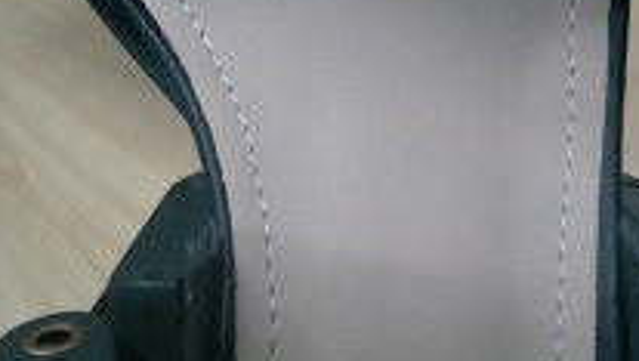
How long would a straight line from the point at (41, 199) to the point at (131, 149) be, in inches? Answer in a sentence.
The segment joining the point at (41, 199) and the point at (131, 149) has a length of 2.9 inches.
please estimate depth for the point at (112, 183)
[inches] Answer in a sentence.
The camera sees the point at (112, 183) at a depth of 16.5 inches.
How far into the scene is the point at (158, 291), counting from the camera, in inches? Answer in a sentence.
In this image, the depth of the point at (158, 291) is roughly 2.7 inches.
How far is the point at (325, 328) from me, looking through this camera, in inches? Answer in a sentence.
From the lens, the point at (325, 328) is about 3.0 inches away.
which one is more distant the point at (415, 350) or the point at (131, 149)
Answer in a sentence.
Between the point at (131, 149) and the point at (415, 350), the one that lies farther from the camera is the point at (131, 149).
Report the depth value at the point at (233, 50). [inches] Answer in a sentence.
The estimated depth of the point at (233, 50) from the camera is 3.2 inches.
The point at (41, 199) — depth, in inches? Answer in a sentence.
In this image, the depth of the point at (41, 199) is roughly 17.6 inches.
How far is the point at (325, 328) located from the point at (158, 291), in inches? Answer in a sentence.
Going straight from the point at (325, 328) to the point at (158, 291) covers 0.8 inches.
